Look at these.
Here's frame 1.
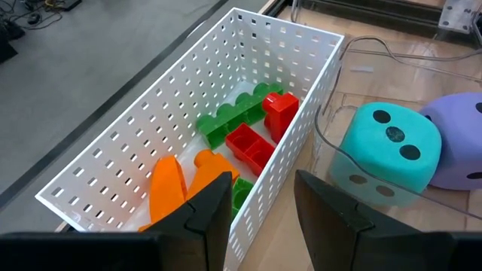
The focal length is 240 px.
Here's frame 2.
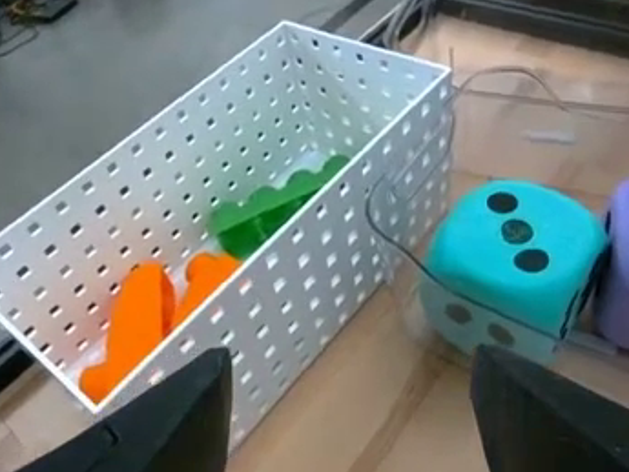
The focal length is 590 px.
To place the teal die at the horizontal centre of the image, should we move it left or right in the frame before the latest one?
Left

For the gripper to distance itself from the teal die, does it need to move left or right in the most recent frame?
Left

